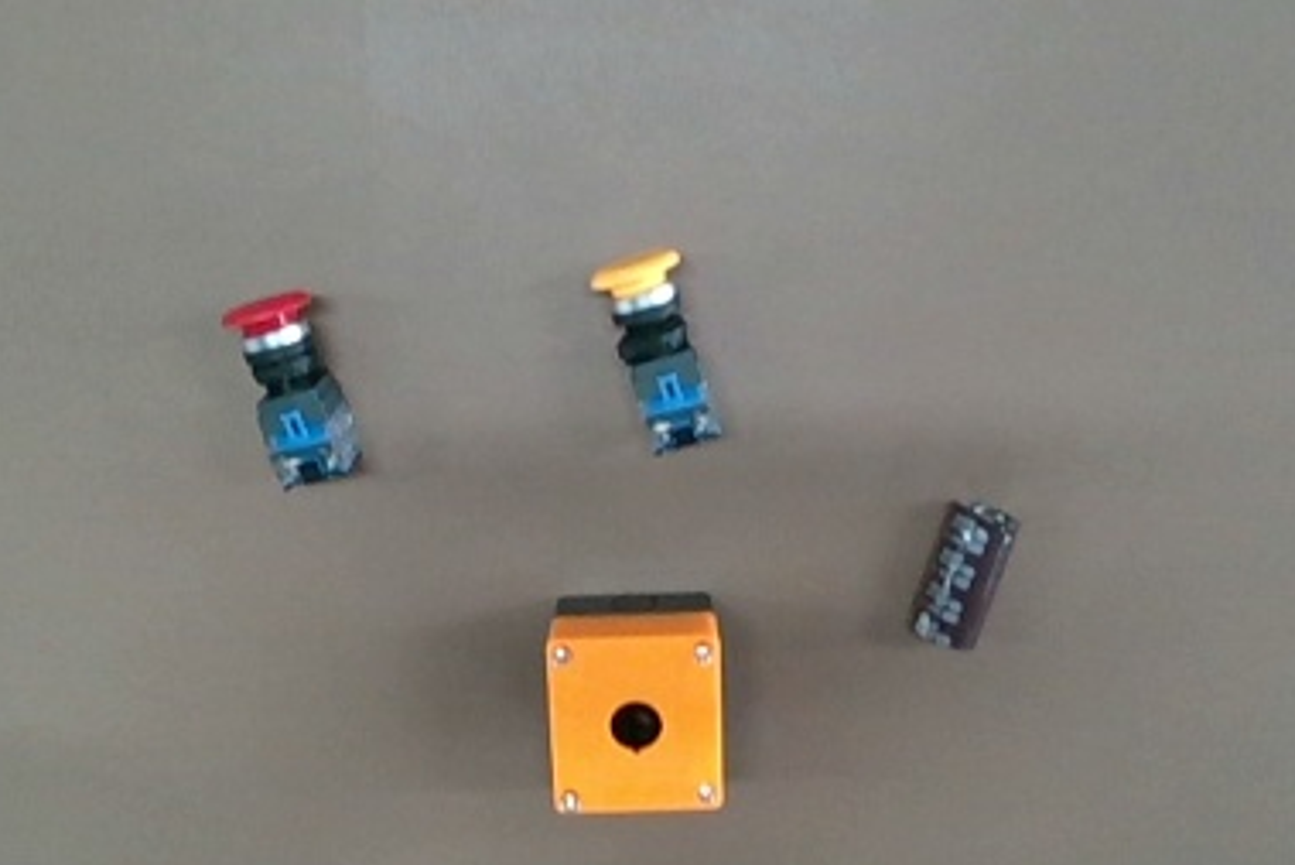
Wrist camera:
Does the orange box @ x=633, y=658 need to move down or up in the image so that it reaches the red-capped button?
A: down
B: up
B
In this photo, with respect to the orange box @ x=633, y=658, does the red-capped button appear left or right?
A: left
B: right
A
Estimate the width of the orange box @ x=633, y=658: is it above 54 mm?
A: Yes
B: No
A
